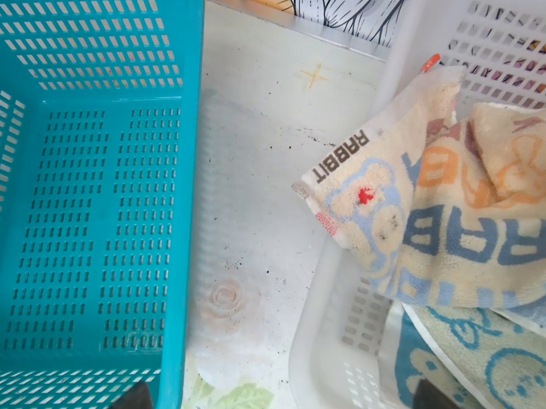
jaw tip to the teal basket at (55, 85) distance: 39.8 centimeters
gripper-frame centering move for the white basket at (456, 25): 16.6 centimeters right, 14.6 centimeters up
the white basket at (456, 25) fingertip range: 32.9 centimeters
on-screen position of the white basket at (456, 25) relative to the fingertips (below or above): above
